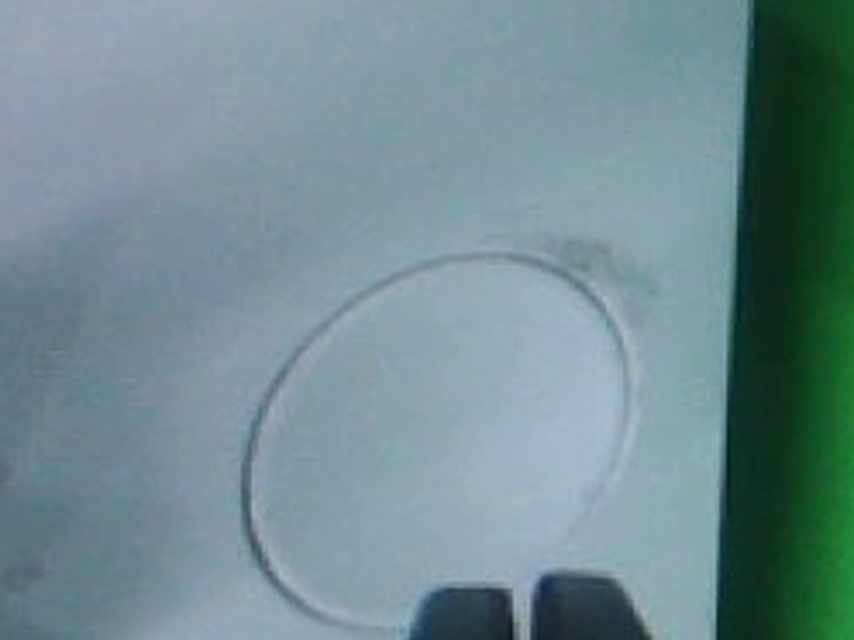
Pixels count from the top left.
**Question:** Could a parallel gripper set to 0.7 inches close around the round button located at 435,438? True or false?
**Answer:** False

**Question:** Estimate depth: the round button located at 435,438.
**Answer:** The distance between the lens and the round button located at 435,438 is 13.7 centimetres.

